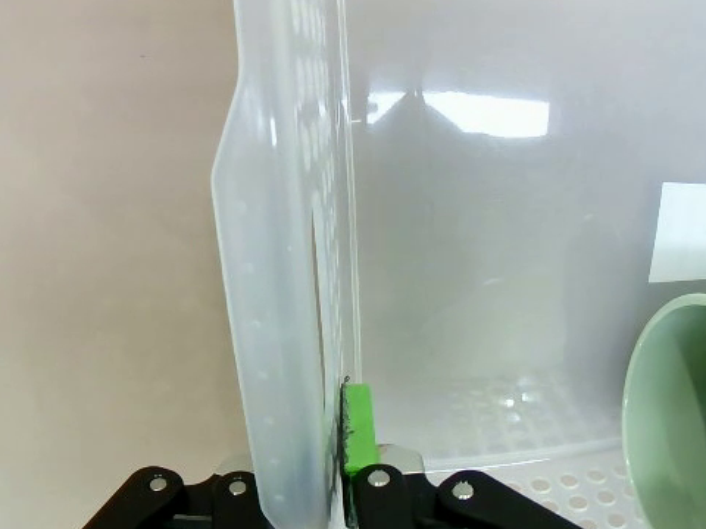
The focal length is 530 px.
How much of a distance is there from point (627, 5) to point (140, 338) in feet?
0.707

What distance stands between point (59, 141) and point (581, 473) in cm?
24.9

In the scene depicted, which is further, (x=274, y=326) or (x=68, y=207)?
(x=68, y=207)

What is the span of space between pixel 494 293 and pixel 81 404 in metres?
0.178

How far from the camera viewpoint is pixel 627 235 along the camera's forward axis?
18.9 centimetres

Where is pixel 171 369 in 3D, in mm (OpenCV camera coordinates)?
(-69, 41, 194)

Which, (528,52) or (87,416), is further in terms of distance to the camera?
(87,416)

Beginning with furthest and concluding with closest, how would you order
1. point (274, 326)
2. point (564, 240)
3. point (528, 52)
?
1. point (564, 240)
2. point (528, 52)
3. point (274, 326)

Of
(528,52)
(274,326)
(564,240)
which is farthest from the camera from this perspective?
(564,240)

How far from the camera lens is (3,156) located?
16.6 centimetres

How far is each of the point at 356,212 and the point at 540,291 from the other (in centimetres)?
7.8

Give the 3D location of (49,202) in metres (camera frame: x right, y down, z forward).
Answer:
(-0.110, -0.023, 0.172)

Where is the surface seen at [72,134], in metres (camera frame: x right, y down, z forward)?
(-0.096, -0.045, 0.163)

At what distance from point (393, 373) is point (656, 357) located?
0.110 metres

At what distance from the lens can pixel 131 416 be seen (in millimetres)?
204

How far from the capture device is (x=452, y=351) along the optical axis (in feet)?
0.677

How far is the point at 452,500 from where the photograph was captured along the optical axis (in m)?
0.095

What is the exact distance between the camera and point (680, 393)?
19.0cm

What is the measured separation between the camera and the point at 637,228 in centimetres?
18.7

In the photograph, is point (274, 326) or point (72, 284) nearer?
point (274, 326)

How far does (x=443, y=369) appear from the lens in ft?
0.680

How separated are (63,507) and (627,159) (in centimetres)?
30.4

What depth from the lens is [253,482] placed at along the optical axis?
10.1 centimetres
